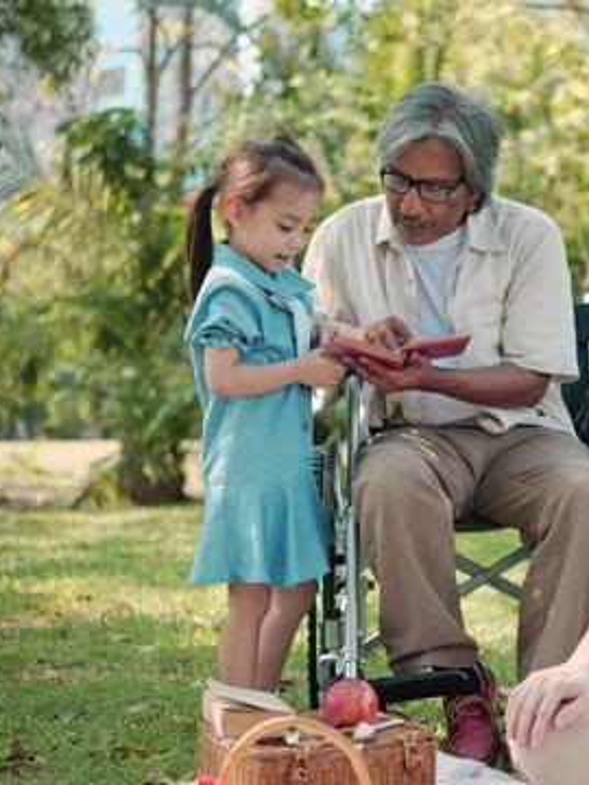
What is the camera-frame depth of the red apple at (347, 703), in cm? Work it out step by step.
Edges: (322, 706), (379, 706)
True size parallel to the image plane ≈ 9.6 cm
Size in the image = 379 − 322 = 57 px
Focal length ≈ 1530 px
Depth = focal length × true size ÷ size in the image = 1530 × 9.6 ÷ 57 = 257.7 cm
